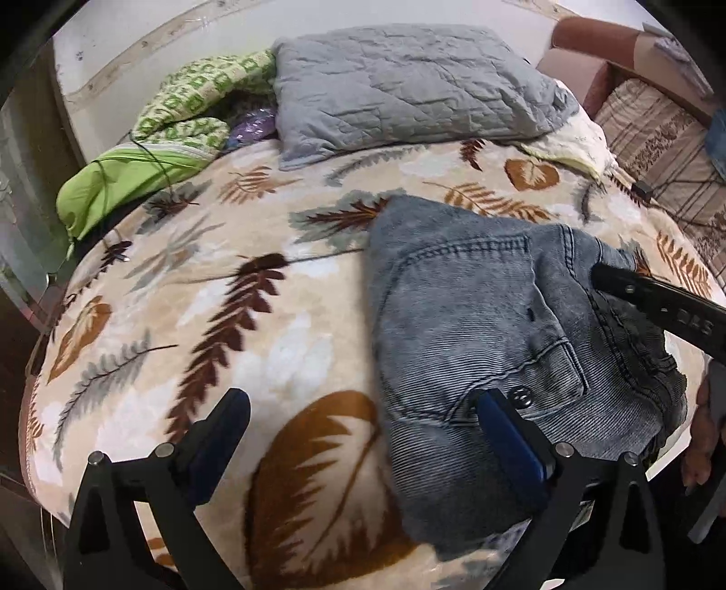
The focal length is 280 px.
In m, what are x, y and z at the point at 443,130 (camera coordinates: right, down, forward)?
(0.156, -0.348, 0.434)

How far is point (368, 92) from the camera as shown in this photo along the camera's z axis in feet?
1.265

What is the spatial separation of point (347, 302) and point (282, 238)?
13.0cm

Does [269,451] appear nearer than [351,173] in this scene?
Yes

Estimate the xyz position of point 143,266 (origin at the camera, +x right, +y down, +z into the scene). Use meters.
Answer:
(-0.326, -0.069, 0.318)

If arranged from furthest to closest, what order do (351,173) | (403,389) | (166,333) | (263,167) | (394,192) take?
(263,167) → (351,173) → (394,192) → (166,333) → (403,389)

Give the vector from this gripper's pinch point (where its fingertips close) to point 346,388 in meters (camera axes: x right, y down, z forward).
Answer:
(-0.010, 0.015, 0.049)

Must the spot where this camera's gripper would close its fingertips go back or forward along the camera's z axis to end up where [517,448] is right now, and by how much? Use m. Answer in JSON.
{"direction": "back", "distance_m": 0.059}

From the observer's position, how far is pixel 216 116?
19.68 inches

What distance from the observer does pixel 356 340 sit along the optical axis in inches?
8.05

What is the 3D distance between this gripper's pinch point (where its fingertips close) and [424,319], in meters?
0.054

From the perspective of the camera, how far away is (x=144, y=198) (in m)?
0.394

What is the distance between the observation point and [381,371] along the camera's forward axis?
15.8cm

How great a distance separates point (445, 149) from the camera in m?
0.432

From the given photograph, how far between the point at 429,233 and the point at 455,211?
3.9cm

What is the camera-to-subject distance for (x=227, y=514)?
12.7cm

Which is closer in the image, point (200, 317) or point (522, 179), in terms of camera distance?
point (200, 317)

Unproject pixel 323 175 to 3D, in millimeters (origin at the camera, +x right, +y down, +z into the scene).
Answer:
(-62, -221, 408)

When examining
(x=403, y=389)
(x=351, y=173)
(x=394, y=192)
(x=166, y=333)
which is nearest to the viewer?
(x=403, y=389)

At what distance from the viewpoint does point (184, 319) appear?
22.9cm

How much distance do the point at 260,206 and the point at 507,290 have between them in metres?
0.341

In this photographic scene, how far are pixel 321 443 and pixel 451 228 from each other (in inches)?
6.62

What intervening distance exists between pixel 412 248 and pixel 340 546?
0.636 ft

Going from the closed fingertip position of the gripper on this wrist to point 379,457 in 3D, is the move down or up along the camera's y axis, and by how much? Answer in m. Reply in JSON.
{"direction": "down", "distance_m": 0.051}

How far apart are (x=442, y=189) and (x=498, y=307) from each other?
25.3 centimetres

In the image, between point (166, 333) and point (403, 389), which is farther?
point (166, 333)

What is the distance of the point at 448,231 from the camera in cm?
18.3
